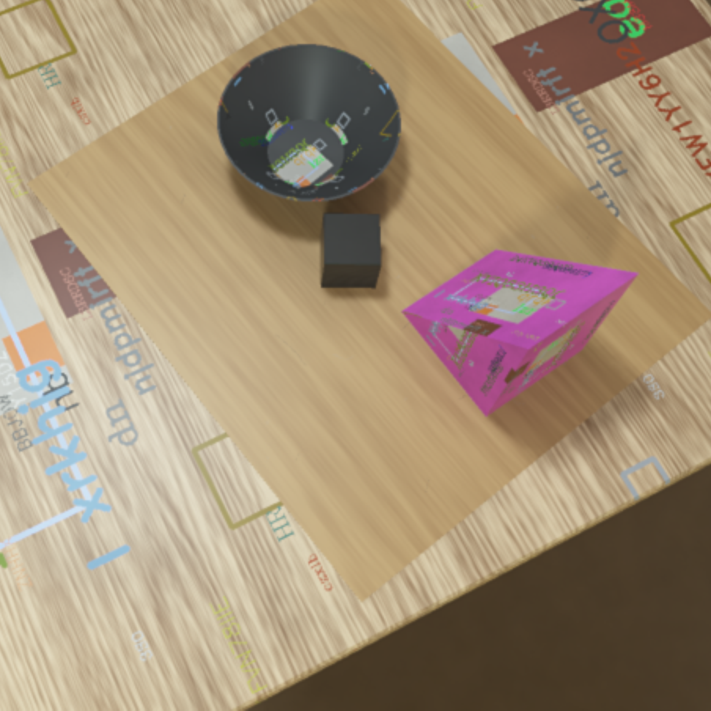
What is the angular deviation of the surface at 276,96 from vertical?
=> 41°
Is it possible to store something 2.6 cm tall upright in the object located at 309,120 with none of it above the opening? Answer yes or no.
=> yes
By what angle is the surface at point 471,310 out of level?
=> 53°
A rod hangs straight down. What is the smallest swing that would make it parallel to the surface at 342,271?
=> 1°
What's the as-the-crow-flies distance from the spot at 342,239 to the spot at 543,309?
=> 14.8 cm
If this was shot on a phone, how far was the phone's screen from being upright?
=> 68°
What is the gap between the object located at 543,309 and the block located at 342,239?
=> 2.4 cm
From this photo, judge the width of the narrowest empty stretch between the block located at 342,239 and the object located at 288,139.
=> 0.9 cm
